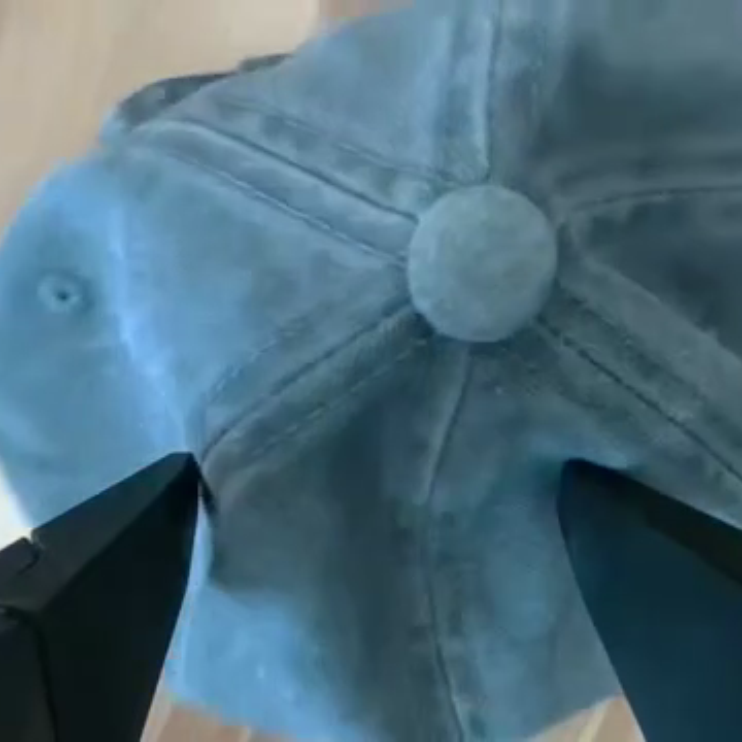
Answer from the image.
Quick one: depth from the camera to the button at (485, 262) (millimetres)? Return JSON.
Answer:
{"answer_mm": 95}
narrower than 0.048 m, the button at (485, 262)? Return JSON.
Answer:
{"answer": true}
